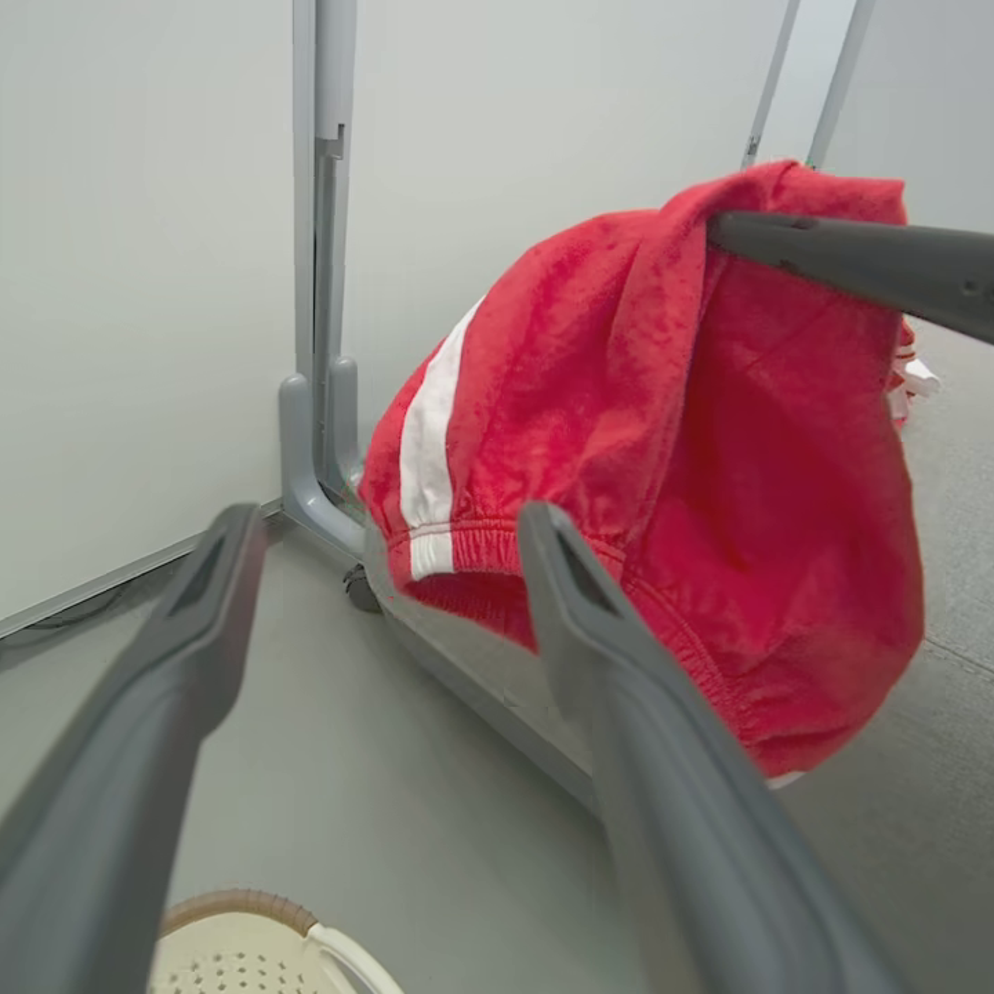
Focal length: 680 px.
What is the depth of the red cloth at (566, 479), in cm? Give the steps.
Actual span ≈ 16.7 cm
Endpoints: (360, 489), (904, 463)
Span in pixels = √((904 − 360)² + (489 − 463)²) = 545 px
Distance = focal length × actual span / span in pixels = 680 × 16.7 / 545 = 20.8 cm
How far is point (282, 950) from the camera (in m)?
0.371
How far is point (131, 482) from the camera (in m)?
0.677
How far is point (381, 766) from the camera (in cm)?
62.2
